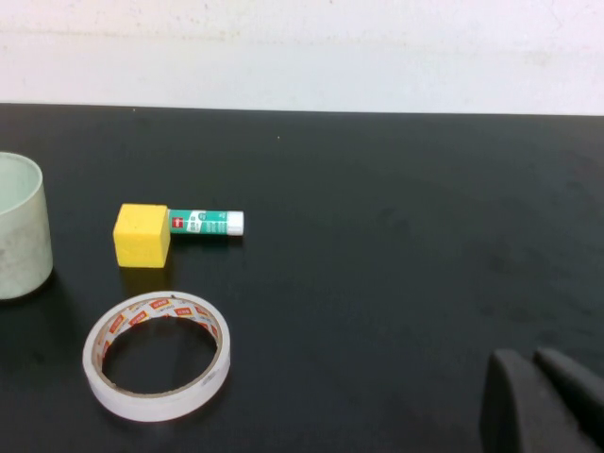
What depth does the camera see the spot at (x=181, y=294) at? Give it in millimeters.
409
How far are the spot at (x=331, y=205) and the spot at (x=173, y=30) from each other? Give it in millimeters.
269
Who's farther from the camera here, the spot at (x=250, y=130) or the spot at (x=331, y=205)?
spot at (x=250, y=130)
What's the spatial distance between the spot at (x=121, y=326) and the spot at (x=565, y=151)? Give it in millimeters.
504
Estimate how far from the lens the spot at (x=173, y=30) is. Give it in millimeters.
619
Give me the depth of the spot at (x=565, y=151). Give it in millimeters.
633
